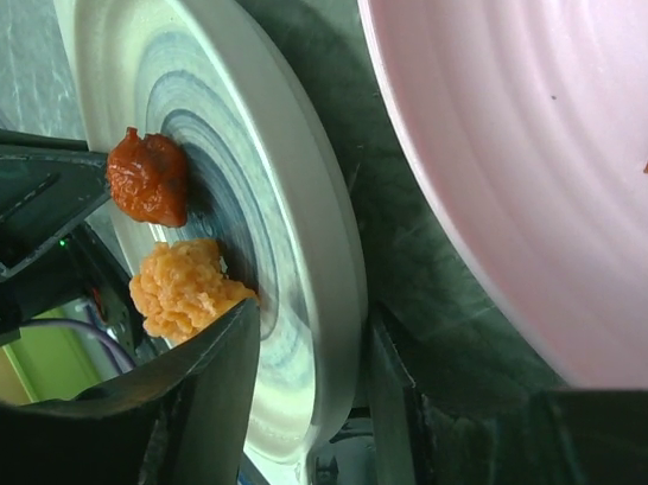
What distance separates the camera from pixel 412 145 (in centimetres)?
8.7

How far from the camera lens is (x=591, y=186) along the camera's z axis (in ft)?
0.291

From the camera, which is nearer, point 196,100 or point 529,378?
point 529,378

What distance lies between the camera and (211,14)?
4.48 inches

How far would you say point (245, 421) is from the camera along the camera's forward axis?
0.412ft

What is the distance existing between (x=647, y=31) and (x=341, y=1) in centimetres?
7.4

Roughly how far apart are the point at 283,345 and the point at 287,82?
98 millimetres

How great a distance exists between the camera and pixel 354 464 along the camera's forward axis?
176 millimetres

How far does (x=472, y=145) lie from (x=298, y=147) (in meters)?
0.040

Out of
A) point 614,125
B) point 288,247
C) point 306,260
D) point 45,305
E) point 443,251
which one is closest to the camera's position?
point 614,125

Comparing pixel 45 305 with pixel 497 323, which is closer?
pixel 497 323

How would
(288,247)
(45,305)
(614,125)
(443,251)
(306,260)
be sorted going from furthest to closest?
(45,305)
(288,247)
(443,251)
(306,260)
(614,125)

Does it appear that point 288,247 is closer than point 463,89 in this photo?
No

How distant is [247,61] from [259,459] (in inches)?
5.81

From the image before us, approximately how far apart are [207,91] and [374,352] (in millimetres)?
101

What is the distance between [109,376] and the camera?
58.1 cm

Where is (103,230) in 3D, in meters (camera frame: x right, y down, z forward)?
(-0.173, -0.009, 0.367)

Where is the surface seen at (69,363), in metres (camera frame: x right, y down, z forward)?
(-0.321, 0.153, 0.584)

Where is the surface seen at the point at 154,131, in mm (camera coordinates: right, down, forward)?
(-72, -47, 200)

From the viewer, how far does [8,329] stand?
0.353 m

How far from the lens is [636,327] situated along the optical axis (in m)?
0.085

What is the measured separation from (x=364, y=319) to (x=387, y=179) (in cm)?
4.0

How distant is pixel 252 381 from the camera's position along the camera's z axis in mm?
134
